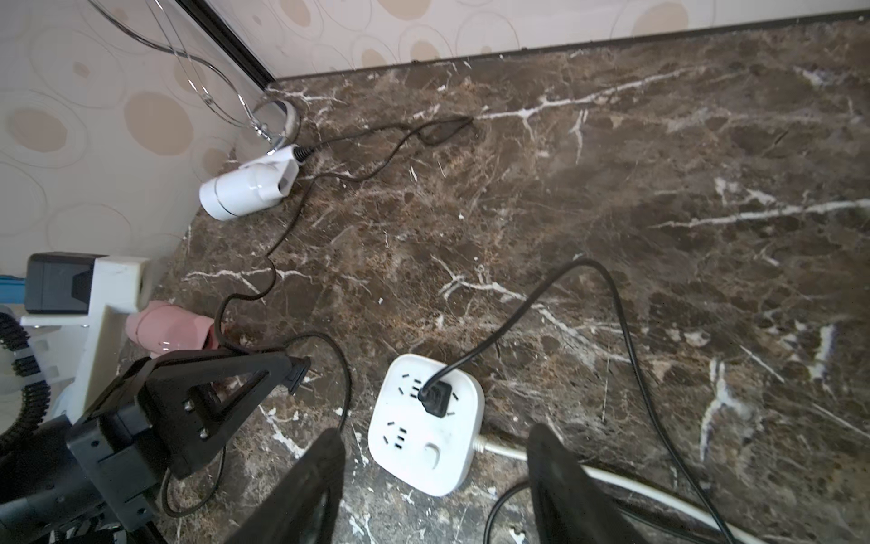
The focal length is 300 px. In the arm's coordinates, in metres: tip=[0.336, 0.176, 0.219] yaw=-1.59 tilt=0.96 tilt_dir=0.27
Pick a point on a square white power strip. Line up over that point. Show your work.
Square white power strip: at (421, 444)
Going straight down, the gripper lands at: (521, 431)
Error right in the picture ≈ -0.083 m
Error up in the picture ≈ -0.011 m
Picture right, in the arm's axes = (cos(yaw), sin(yaw)) = (cos(-1.59), sin(-1.59)) = (-0.019, -1.000)
Picture up, in the arm's axes = (-sin(yaw), cos(yaw)) = (1.000, -0.019)
Move = error right * picture right + error up * picture up = -0.083 * (-0.019, -1.000) + (-0.011) * (1.000, -0.019) = (-0.009, 0.083) m
New position = tip + move = (0.336, 0.176) + (-0.009, 0.083) = (0.327, 0.259) m
Length of the move = sqrt((-0.009)^2 + 0.083^2) = 0.083 m
Lined up before moving (within 0.02 m)? 0.083 >= 0.02, so no
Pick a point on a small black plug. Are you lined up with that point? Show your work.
Small black plug: at (436, 397)
Going straight down, the gripper lands at: (521, 431)
Error right in the picture ≈ -0.065 m
Error up in the picture ≈ 0.025 m
Picture right, in the arm's axes = (cos(yaw), sin(yaw)) = (cos(-1.59), sin(-1.59)) = (-0.019, -1.000)
Picture up, in the arm's axes = (-sin(yaw), cos(yaw)) = (1.000, -0.019)
Move = error right * picture right + error up * picture up = -0.065 * (-0.019, -1.000) + 0.025 * (1.000, -0.019) = (0.026, 0.065) m
New position = tip + move = (0.336, 0.176) + (0.026, 0.065) = (0.362, 0.241) m
Length of the move = sqrt(0.026^2 + 0.065^2) = 0.070 m
Lined up (within 0.02 m)? 0.070 >= 0.02, so no
